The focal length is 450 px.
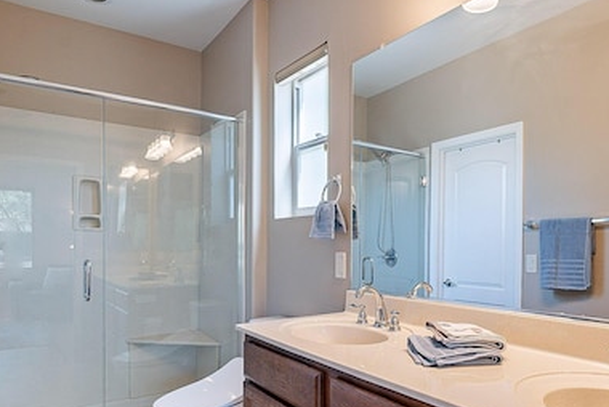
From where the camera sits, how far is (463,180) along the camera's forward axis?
153 cm

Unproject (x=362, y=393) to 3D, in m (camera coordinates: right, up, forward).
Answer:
(0.15, -0.47, 1.07)

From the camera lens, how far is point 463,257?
1509mm

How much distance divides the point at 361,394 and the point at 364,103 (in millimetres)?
1327

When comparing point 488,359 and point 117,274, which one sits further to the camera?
point 117,274

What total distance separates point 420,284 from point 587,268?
2.15ft

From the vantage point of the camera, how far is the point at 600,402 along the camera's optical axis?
2.80 feet

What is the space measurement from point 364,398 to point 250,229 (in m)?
1.80

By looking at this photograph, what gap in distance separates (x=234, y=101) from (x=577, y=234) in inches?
92.7

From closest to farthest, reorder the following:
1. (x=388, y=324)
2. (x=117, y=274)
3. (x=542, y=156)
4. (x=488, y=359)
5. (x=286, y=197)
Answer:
1. (x=488, y=359)
2. (x=542, y=156)
3. (x=388, y=324)
4. (x=286, y=197)
5. (x=117, y=274)

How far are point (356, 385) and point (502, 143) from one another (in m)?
0.89

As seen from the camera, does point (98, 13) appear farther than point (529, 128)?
Yes

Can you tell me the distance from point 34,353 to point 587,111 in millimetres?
3218

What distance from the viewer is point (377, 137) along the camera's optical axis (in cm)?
196

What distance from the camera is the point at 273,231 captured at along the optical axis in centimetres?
269

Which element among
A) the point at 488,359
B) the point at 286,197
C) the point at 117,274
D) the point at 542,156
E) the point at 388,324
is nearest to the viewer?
the point at 488,359

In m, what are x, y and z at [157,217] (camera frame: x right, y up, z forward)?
(-0.97, -0.11, 3.26)

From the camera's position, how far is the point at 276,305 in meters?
2.62

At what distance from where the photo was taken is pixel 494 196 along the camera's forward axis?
1.41 meters

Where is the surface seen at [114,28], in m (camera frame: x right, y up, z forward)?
(-1.24, 1.16, 3.39)

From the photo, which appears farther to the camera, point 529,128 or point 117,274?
point 117,274

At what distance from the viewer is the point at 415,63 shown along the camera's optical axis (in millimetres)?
1775

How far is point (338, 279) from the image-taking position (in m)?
2.10
